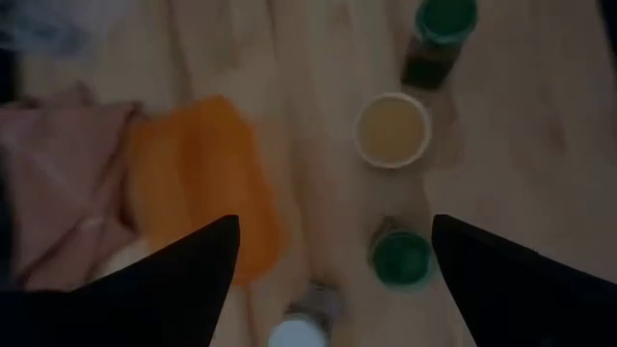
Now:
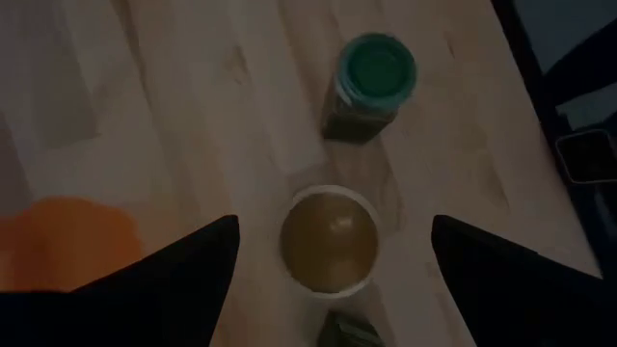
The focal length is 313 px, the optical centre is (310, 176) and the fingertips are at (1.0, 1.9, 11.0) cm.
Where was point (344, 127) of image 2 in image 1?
[418, 68]
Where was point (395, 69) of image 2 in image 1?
[461, 10]
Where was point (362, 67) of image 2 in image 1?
[435, 13]
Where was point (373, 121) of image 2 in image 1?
[441, 60]
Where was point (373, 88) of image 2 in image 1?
[441, 28]
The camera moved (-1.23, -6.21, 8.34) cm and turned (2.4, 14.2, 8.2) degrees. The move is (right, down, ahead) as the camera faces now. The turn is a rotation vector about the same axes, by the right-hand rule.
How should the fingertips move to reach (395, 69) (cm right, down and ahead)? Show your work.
Match in image 1: (461, 10)
Lens distortion: small
With the camera's turn undone = (461, 10) rotated by (-2.4, -14.2, -8.2) degrees = (351, 25)
Shift in x = 351 - 395 = -44 px
Pixels from centre = 351 - 310 = 41 px
Depth = (focal length * move right - pixels from centre * move ahead) / shift = (313 * (-1.23) - 41 * 8.34) / (-44) = (-384.99 - 341.94) / (-44) = -726.93 / (-44) = 16.5 cm
Right of the camera = (x - centre x) * depth / focal length = (395 - 310) * 16.5 / 313 = 4.5 cm
Down from the camera = (y - centre y) * depth / focal length = (69 - 176) * 16.5 / 313 = -5.6 cm
Offset = (right, down, depth) - fingertips = (4.5, -5.6, 16.5) - (1.0, 1.9, 11.0) = (3.5, -7.5, 5.5) cm
If I closed now, would that point be between the fingertips? no
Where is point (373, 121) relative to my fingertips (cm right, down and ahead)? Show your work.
Match in image 1: (441, 60)
Lens distortion: small
With the camera's turn undone = (441, 60) rotated by (-2.4, -14.2, -8.2) degrees = (341, 70)
Shift in y = 70 - 121 = -51 px
Pixels from centre = 70 - 176 = -106 px
Depth = (focal length * move down - pixels from centre * move ahead) / shift = (313 * (-6.21) - (-106) * 8.34) / (-51) = (-1943.73 - (-884.04)) / (-51) = -1059.69 / (-51) = 20.8 cm
Right of the camera = (x - centre x) * depth / focal length = (373 - 310) * 20.8 / 313 = 4.2 cm
Down from the camera = (y - centre y) * depth / focal length = (121 - 176) * 20.8 / 313 = -3.7 cm
Offset = (right, down, depth) - fingertips = (4.2, -3.7, 20.8) - (1.0, 1.9, 11.0) = (3.2, -5.6, 9.8) cm
If I closed now, would that point be between the fingertips? no
